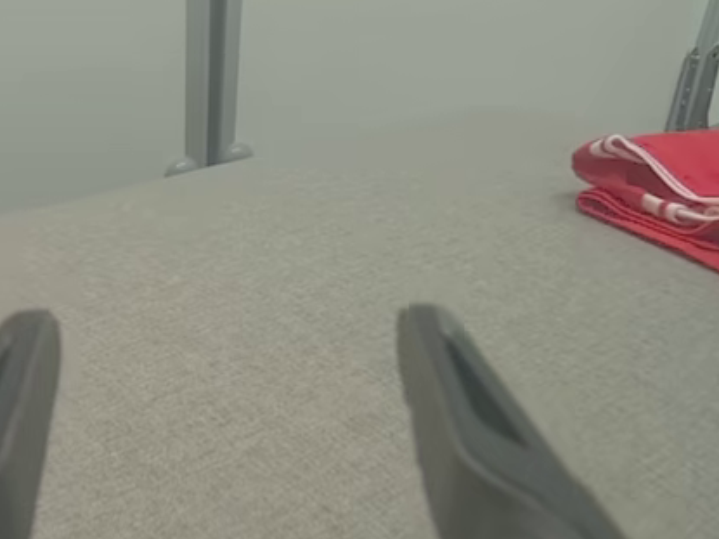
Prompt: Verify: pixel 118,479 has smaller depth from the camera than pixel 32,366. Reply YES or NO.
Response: NO.

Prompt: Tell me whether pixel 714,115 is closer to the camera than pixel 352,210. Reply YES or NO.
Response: NO.

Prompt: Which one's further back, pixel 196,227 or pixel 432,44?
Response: Pixel 432,44.

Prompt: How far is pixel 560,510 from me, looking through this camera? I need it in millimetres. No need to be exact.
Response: 78 millimeters.

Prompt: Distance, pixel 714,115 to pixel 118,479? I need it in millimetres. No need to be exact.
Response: 1539 millimeters.

